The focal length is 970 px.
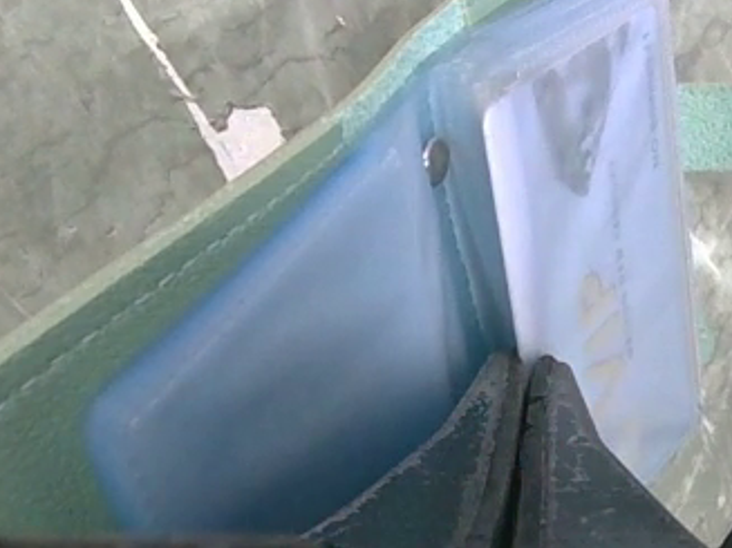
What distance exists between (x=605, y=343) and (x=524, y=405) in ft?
0.137

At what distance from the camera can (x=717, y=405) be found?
0.710 feet

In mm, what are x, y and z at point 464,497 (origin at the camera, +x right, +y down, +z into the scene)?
(9, 21, 90)

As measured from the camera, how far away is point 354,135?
0.134 m

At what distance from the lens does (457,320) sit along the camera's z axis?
14.3 cm

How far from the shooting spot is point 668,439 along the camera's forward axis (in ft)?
0.568

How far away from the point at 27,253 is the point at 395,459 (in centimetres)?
6.3

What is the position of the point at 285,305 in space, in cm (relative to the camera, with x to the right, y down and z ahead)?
(-0.9, 0.4, 12.8)

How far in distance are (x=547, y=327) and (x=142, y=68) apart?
79 mm

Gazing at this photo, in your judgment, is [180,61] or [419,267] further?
[180,61]

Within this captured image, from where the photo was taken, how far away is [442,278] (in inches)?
5.53

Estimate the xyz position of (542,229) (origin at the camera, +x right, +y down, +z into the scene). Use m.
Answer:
(0.026, -0.007, 0.142)

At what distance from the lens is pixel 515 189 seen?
0.137m

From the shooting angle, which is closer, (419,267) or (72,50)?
(419,267)

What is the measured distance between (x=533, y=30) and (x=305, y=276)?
0.050 meters

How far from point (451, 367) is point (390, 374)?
0.010 m

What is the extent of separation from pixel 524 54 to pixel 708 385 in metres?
0.113

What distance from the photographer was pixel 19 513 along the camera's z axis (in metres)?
0.115

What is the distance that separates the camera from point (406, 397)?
14.0 cm

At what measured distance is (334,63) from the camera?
0.184 m
